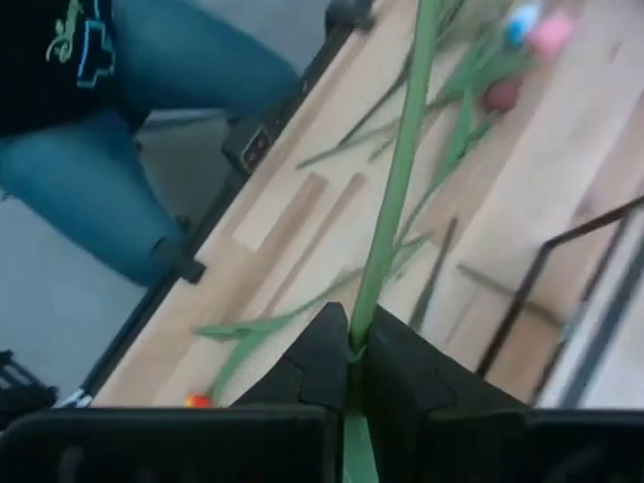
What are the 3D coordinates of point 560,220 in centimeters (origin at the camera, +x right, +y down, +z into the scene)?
(25.3, -2.2, 46.9)

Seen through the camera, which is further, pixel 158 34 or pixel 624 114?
pixel 158 34

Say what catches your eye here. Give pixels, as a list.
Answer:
- green flower stem (395,188)

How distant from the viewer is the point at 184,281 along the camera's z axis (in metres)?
0.464

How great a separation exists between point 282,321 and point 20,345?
3.979ft

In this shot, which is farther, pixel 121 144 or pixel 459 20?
pixel 121 144

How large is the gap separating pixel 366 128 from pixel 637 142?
0.972 ft

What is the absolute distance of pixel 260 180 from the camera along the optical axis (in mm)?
488

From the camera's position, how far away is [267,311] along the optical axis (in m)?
0.457

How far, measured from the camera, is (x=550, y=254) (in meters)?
0.461

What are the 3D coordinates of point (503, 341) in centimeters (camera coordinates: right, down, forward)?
(18.3, 10.1, 44.3)

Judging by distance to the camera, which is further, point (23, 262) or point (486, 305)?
point (23, 262)

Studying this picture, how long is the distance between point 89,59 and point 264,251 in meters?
0.486

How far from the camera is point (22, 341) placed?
127.4cm

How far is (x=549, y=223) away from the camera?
1.536 ft

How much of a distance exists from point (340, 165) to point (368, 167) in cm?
3.1

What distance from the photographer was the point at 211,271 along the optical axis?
46.8 centimetres

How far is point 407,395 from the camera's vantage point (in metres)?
0.066
